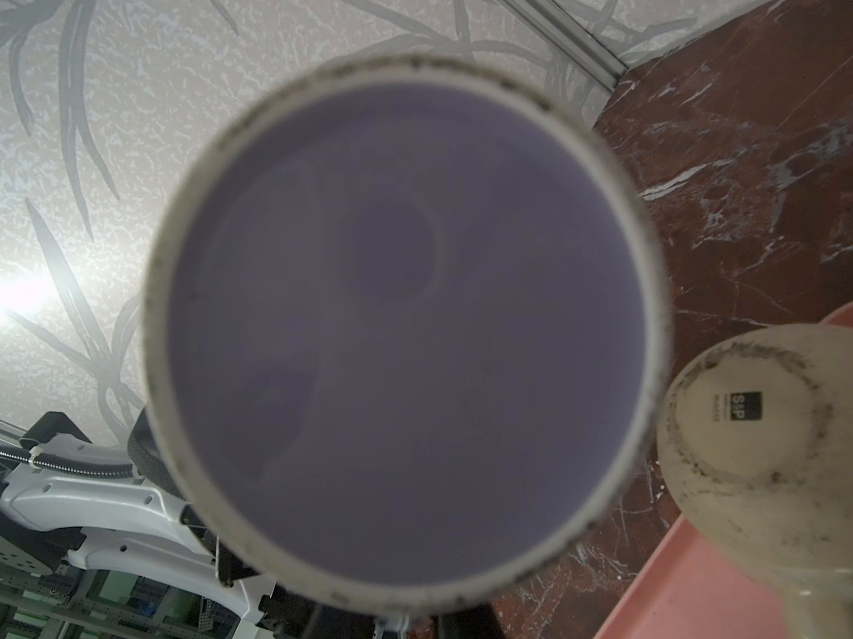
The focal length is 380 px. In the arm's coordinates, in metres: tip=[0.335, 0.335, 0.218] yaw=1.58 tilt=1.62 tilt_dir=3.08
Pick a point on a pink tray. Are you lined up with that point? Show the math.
Pink tray: pixel (692, 603)
Where the gripper would land if lowered straight down: below the image
Offset right in the image: about -0.020 m
Offset up in the image: about 0.063 m
Image right, in the arm's axes = (cos(yaw), sin(yaw)) = (cos(1.58), sin(1.58)) = (-0.009, 1.000)
Image up, in the arm's axes = (-sin(yaw), cos(yaw)) = (-1.000, -0.009)
Move = offset right * image right + offset up * image up = -0.020 * (-0.009, 1.000) + 0.063 * (-1.000, -0.009) = (-0.063, -0.021) m
Target = tip + move = (0.335, 0.335) + (-0.063, -0.021) = (0.272, 0.314) m
Length of the move = sqrt((-0.063)^2 + (-0.021)^2) = 0.066 m
Lined up (within 0.02 m)? 0.066 >= 0.02, so no
